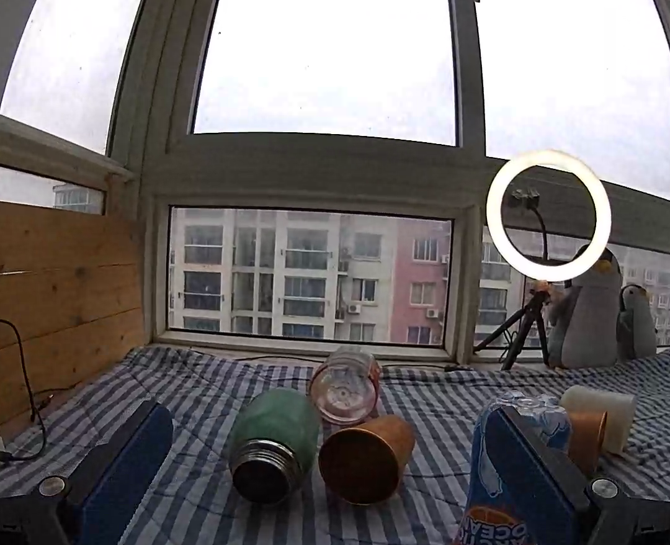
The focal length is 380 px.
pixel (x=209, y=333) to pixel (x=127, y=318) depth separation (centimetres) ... 15.5
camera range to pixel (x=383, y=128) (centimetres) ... 76.7
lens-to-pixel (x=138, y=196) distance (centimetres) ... 73.0
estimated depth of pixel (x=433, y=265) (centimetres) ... 81.6
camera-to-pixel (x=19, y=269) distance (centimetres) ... 36.9
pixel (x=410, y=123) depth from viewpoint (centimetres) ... 76.7
